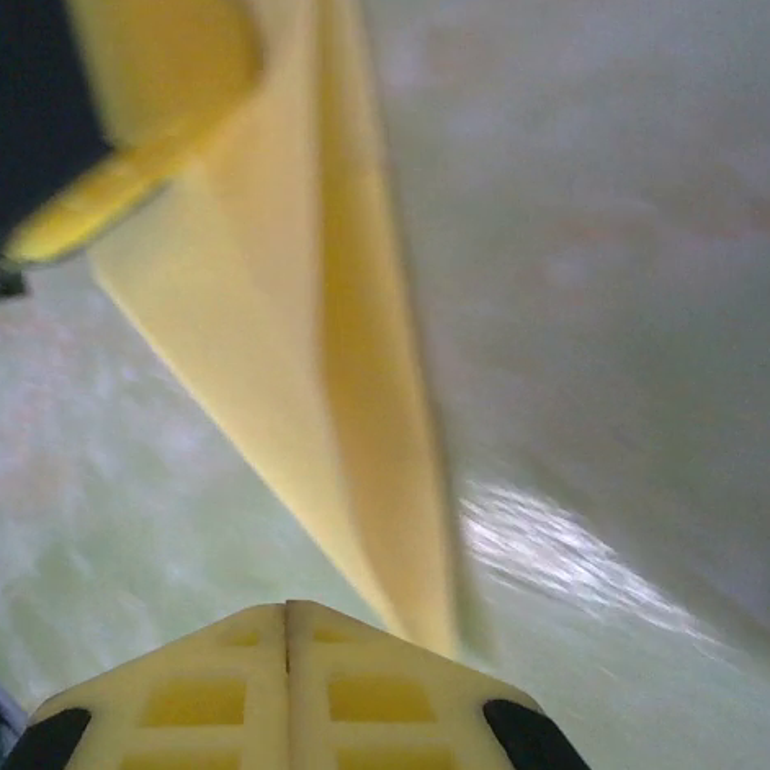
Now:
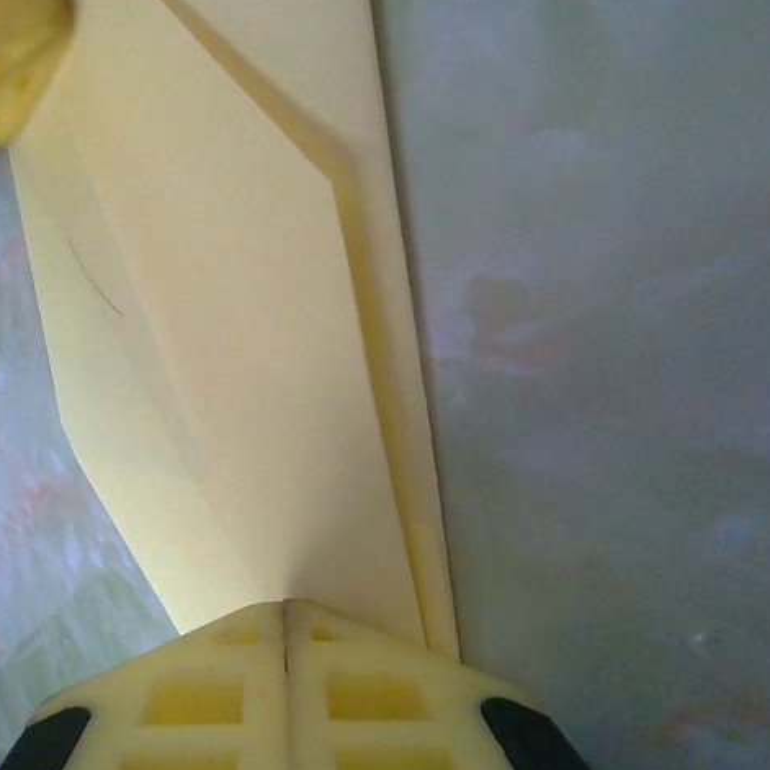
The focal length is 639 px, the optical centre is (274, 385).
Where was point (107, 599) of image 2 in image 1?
[133, 411]
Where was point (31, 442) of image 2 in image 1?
[67, 296]
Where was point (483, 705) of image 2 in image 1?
on the gripper
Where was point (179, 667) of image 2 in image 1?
on the gripper
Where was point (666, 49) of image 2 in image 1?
out of view
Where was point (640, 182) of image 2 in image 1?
out of view
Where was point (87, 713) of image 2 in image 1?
on the gripper
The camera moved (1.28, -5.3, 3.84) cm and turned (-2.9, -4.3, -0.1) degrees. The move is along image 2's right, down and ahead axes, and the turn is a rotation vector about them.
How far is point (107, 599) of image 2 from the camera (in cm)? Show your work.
Match in image 1: (133, 411)
Lens distortion: small
With the camera's turn undone = (133, 411) rotated by (2.9, 4.3, 0.1) degrees = (183, 378)
Disparity in y = 378 - 599 = -221 px
Pixels from centre = 378 - 385 = -7 px
Depth = (focal length * move down - pixels from centre * move ahead) / disparity = (639 * (-5.3) - (-7) * 3.84) / (-221) = (-3386.7 - (-26.88)) / (-221) = -3359.82 / (-221) = 15.2 cm
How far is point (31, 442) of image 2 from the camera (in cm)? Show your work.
Match in image 1: (67, 296)
Lens distortion: small
With the camera's turn undone = (67, 296) rotated by (2.9, 4.3, 0.1) degrees = (118, 265)
Disparity in y = 265 - 442 = -177 px
Pixels from centre = 265 - 385 = -120 px
Depth = (focal length * move down - pixels from centre * move ahead) / disparity = (639 * (-5.3) - (-120) * 3.84) / (-177) = (-3386.7 - (-460.8)) / (-177) = -2925.9 / (-177) = 16.5 cm
